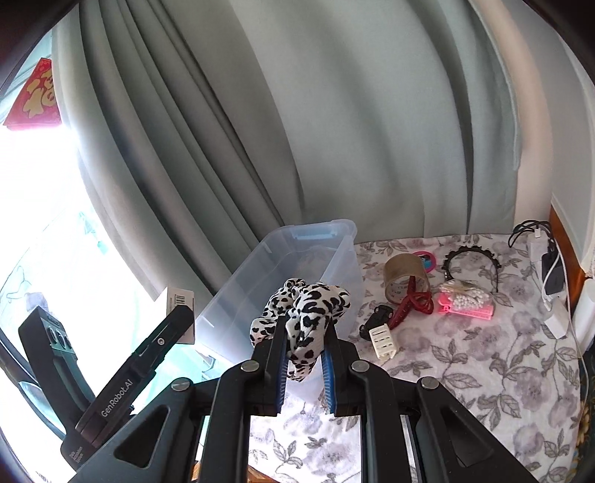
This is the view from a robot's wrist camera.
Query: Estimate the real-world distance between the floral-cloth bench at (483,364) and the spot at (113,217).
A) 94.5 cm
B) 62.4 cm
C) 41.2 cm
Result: B)
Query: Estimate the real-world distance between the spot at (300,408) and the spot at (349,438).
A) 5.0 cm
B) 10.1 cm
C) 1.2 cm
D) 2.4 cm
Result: B)
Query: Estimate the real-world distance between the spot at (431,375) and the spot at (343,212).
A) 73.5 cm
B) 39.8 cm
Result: B)
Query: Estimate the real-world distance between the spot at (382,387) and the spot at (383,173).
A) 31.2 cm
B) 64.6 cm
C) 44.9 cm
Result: C)
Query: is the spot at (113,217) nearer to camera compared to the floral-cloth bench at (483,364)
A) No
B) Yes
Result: A)
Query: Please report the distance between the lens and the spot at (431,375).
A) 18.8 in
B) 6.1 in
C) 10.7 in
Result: C)
